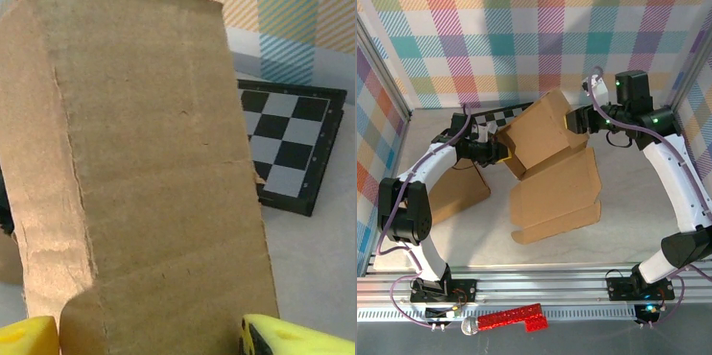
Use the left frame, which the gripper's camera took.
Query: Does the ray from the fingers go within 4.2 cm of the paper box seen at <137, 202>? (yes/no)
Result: yes
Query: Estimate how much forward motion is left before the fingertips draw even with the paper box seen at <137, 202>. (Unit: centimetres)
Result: 1.0 cm
